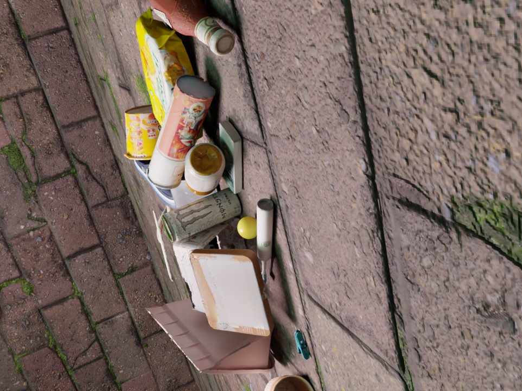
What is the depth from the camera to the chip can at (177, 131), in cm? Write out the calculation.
Edge pixels: (199, 76), (163, 187)
True span across the view ≈ 21.1 cm
Span in pixels = √((199 − 163)² + (187 − 76)²) = 117 px
Focal length ≈ 500 px
Distance = focal length × true span / span in pixels = 500 × 21.1 / 117 = 90.2 cm
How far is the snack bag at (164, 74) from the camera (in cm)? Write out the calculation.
Edge pixels: (139, 18), (163, 122)
True span across the view ≈ 20.7 cm
Span in pixels = √((163 − 139)² + (122 − 18)²) = 107 px
Distance = focal length × true span / span in pixels = 500 × 20.7 / 107 = 96.7 cm
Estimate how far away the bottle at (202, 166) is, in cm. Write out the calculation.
Edge pixels: (204, 143), (204, 195)
True span across the view ≈ 9.6 cm
Span in pixels = 195 − 143 = 52 px
Distance = focal length × true span / span in pixels = 500 × 9.6 / 52 = 92.3 cm
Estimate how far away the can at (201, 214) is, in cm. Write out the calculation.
Edge pixels: (164, 230), (239, 199)
True span across the view ≈ 15.5 cm
Span in pixels = √((239 − 164)² + (230 − 199)²) = 81 px
Distance = focal length × true span / span in pixels = 500 × 15.5 / 81 = 95.7 cm
